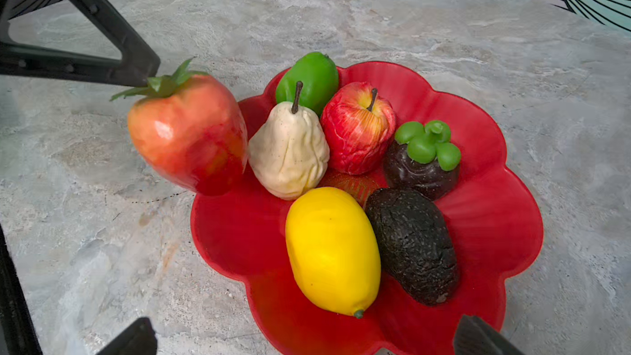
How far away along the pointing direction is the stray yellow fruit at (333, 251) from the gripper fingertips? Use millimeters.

Roughly 82 mm

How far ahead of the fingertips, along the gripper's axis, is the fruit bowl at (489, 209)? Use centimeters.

Roughly 13.2 cm

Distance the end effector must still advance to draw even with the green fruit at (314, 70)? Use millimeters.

Roughly 205 mm

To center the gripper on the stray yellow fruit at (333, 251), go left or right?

Right

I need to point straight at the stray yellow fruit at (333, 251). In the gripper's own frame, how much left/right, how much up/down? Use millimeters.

20 mm right; 44 mm down

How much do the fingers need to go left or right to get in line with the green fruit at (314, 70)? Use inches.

0.5 in right

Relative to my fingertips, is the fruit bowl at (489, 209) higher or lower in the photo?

Higher

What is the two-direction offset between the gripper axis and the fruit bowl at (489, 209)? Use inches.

5.7 in right; 2.1 in down

